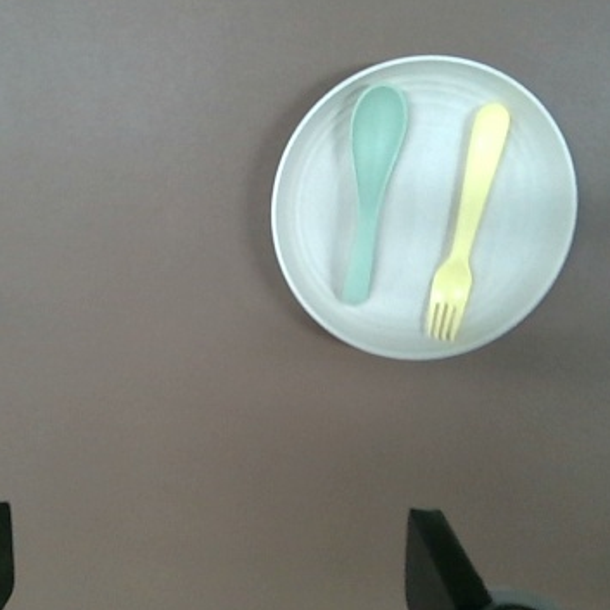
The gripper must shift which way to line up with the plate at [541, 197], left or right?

right

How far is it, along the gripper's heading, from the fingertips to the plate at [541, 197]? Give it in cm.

29

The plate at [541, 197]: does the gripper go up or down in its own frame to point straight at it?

up

